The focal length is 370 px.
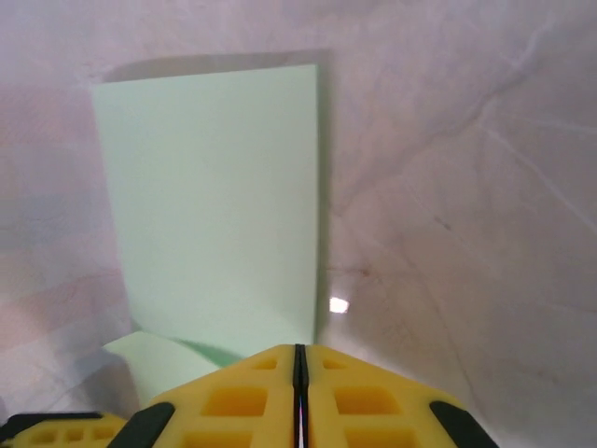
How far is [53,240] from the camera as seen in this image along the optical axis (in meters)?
0.20

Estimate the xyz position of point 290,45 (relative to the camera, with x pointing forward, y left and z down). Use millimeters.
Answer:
(91, 1, -45)

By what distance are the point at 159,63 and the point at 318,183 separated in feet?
0.23

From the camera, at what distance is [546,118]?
66 mm

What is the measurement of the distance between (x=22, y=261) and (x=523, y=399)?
26.7 cm

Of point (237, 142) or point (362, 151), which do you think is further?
point (237, 142)

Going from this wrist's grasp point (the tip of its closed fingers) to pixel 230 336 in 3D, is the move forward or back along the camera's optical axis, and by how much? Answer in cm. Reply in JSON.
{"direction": "forward", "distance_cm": 3.7}

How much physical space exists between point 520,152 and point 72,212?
18.4 centimetres

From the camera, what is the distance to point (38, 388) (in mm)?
270

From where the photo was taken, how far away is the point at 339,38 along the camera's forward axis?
3.29 inches

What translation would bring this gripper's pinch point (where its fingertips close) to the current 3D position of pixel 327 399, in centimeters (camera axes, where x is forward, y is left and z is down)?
(-2.9, -0.4, -0.5)

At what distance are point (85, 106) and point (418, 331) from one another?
5.89 inches

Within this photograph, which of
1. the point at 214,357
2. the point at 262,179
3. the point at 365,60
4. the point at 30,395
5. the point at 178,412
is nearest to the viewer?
the point at 178,412

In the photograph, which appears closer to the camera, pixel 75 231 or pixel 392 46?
pixel 392 46

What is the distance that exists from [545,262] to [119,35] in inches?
5.62

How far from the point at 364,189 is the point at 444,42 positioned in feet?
0.11

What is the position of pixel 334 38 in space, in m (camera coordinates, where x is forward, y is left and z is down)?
(0.084, -0.009, -0.043)

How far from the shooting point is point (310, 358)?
80mm

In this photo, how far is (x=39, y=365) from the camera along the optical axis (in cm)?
25.6

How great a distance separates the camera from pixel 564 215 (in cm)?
6.7

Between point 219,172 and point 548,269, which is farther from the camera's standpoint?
point 219,172

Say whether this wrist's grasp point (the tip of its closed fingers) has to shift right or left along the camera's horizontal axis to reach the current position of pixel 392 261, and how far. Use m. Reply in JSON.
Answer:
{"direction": "right", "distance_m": 0.022}

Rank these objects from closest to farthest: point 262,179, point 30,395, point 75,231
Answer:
point 262,179 → point 75,231 → point 30,395

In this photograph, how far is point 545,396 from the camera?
3.02 inches

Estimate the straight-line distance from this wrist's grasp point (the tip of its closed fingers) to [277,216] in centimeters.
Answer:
4.0

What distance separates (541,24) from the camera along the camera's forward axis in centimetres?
6.3

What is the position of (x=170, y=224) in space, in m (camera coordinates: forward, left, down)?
(0.135, 0.046, 0.000)
